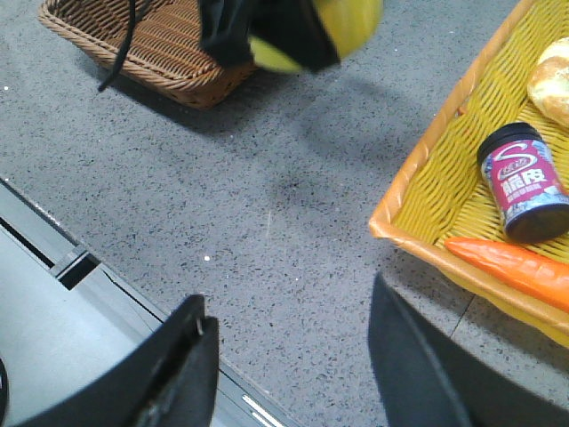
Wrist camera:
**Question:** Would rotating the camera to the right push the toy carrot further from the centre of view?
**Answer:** no

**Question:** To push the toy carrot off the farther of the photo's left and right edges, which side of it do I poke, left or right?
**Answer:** right

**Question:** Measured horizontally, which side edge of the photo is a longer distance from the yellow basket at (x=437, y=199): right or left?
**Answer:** left

